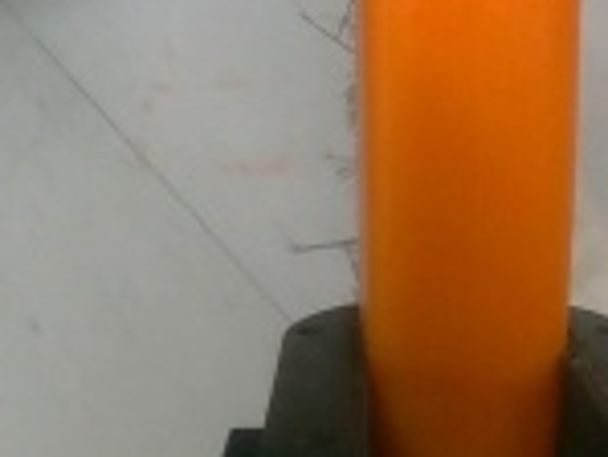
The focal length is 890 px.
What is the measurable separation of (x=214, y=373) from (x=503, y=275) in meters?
0.134

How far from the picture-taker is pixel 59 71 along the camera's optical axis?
0.254 m

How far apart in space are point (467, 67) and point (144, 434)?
15.4 cm

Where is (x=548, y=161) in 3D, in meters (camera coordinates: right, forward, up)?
(0.025, 0.088, 0.007)

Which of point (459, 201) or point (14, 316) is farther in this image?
point (14, 316)

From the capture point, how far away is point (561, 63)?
89 mm

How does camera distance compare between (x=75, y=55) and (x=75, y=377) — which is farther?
(x=75, y=55)

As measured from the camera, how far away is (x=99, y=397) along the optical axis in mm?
223

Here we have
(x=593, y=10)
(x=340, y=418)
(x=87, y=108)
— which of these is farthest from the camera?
(x=87, y=108)

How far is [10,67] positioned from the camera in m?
0.262

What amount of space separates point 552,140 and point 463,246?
0.55 inches

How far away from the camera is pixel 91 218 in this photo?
23.7cm

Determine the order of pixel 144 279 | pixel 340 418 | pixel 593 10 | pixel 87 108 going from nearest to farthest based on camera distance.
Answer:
pixel 340 418, pixel 593 10, pixel 144 279, pixel 87 108

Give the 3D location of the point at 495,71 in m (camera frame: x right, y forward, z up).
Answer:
(0.019, 0.087, 0.015)

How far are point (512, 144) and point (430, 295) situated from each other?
0.017 meters

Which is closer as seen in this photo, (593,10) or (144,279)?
(593,10)

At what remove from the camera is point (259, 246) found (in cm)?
21.6

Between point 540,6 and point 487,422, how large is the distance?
42 millimetres

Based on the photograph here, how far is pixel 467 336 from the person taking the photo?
89 mm

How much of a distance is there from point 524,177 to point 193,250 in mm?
144

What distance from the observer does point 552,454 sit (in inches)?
3.63

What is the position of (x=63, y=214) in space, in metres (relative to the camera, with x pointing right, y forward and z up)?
(-0.063, 0.242, 0.003)

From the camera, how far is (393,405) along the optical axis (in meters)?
0.092
